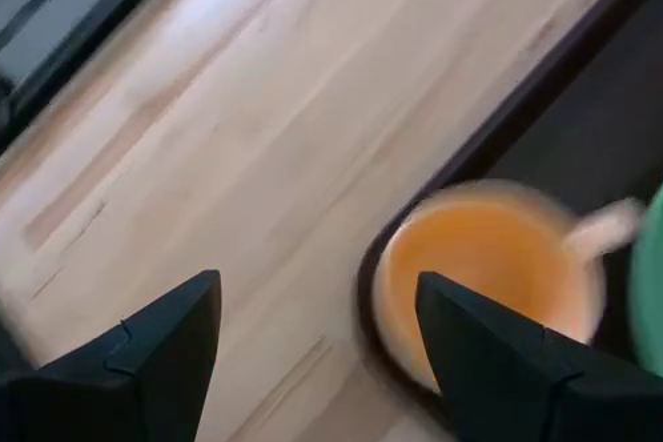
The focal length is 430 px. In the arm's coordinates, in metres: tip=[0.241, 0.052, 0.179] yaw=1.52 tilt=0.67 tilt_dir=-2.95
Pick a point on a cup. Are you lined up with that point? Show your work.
Cup: pixel (489, 234)
Going straight down, the gripper lands at: (355, 329)
Error right in the image ≈ 0.066 m
Error up in the image ≈ 0.037 m
Image right, in the arm's axes = (cos(yaw), sin(yaw)) = (cos(1.52), sin(1.52)) = (0.051, 0.999)
Image up, in the arm's axes = (-sin(yaw), cos(yaw)) = (-0.999, 0.051)
Move = error right * image right + error up * image up = 0.066 * (0.051, 0.999) + 0.037 * (-0.999, 0.051) = (-0.034, 0.068) m
Target = tip + move = (0.241, 0.052) + (-0.034, 0.068) = (0.207, 0.120) m
Length of the move = sqrt((-0.034)^2 + 0.068^2) = 0.076 m
Lined up (within 0.02 m)? 0.076 >= 0.02, so no
